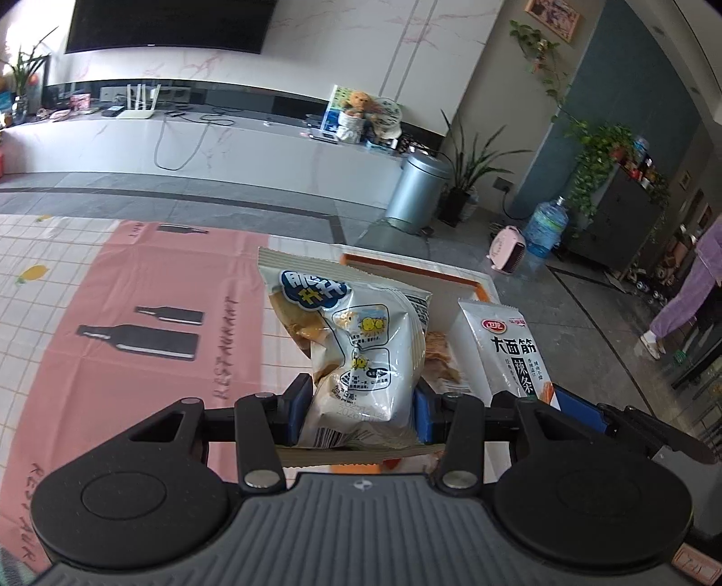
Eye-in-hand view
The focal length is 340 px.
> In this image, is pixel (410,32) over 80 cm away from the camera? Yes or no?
yes
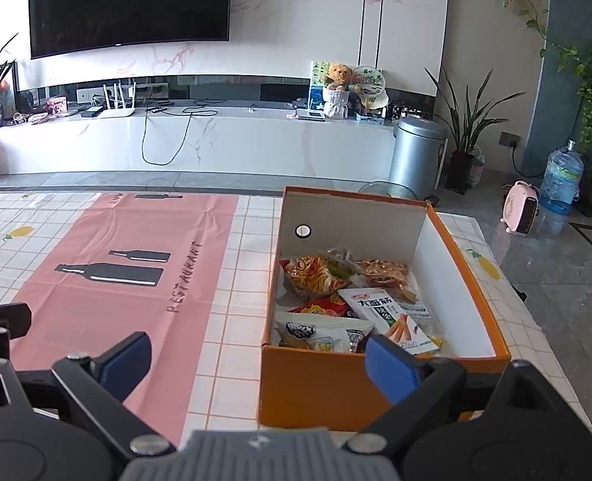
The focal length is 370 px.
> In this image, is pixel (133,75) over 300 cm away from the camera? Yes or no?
no
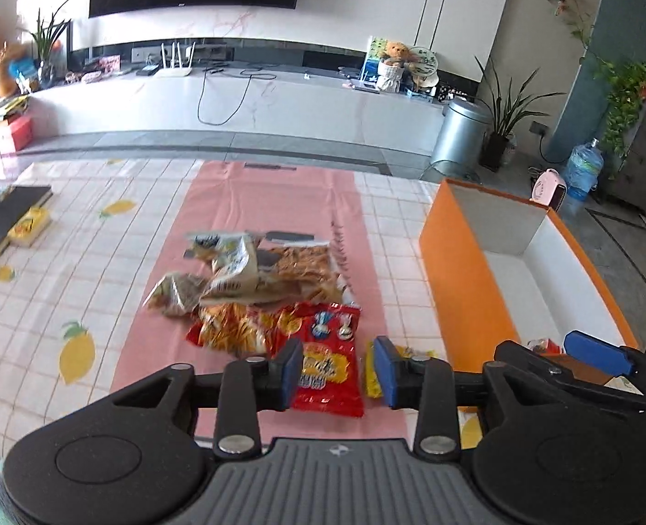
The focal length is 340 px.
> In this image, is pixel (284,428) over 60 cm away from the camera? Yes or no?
no
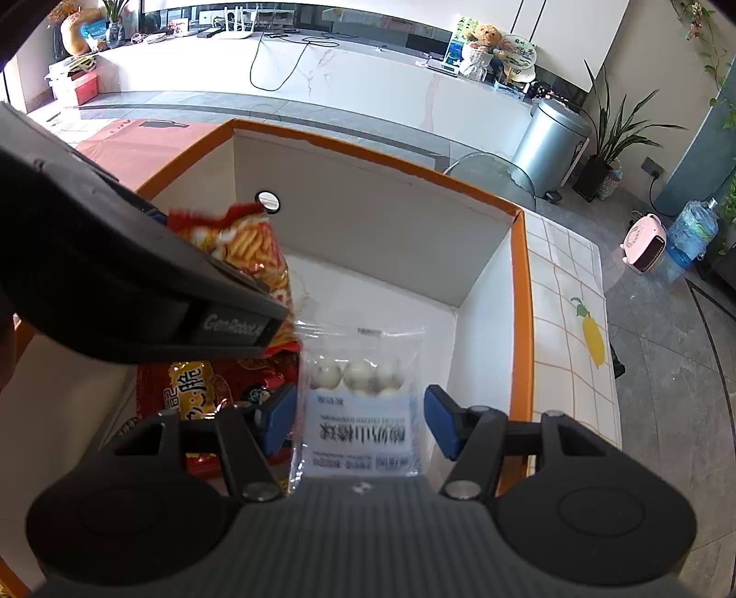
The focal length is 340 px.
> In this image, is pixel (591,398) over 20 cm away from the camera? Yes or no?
yes
